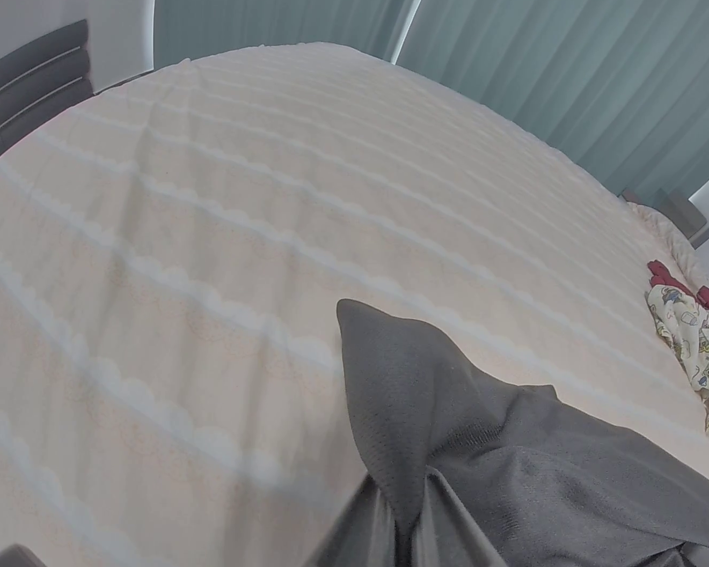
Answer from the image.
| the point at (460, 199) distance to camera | 14 in |
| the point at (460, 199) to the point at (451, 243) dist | 4 in |
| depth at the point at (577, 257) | 14 in |
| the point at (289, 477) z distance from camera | 5 in |
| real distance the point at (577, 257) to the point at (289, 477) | 19 in |
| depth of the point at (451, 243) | 11 in |
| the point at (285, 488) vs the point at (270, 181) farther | the point at (270, 181) |
